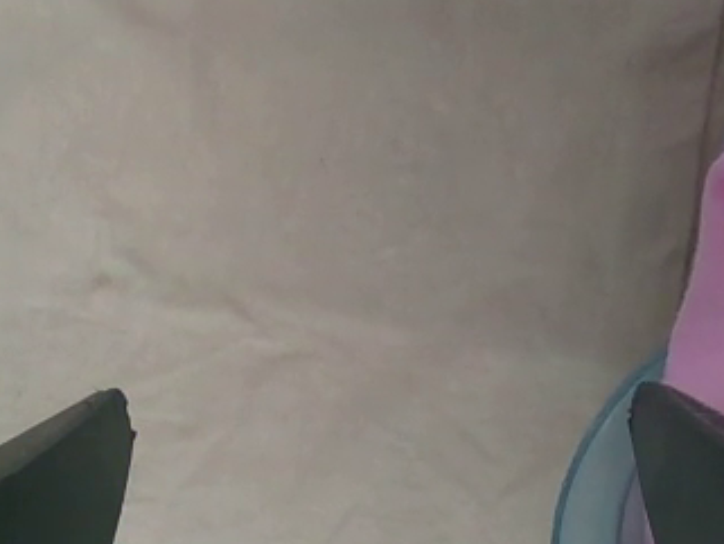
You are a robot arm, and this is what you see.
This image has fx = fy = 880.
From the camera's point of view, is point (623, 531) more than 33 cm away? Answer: No
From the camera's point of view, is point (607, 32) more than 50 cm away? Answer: No
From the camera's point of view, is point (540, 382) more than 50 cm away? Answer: No
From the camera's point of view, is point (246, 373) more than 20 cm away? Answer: Yes
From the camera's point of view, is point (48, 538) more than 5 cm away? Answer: Yes
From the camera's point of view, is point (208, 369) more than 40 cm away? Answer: No
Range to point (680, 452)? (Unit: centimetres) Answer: Point (680, 452) lies at roughly 12 cm from the camera.
